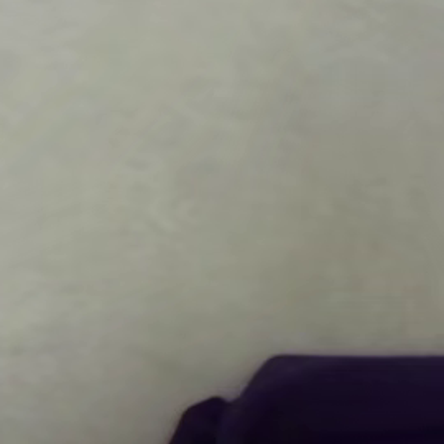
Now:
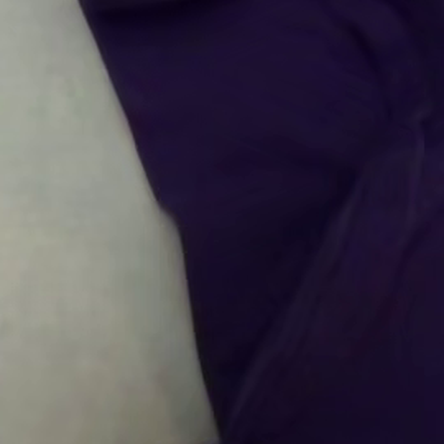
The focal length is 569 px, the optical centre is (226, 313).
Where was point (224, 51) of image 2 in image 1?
out of view
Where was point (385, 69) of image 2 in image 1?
out of view
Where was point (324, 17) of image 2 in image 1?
out of view
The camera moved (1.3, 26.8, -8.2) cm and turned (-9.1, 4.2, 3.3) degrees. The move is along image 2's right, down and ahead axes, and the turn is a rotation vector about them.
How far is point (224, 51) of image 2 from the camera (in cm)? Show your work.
In image 1: out of view, so can't triangulate
Depth by eye ≈ 17.9 cm
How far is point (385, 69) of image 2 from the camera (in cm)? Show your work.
In image 1: out of view, so can't triangulate
Depth by eye ≈ 18.4 cm
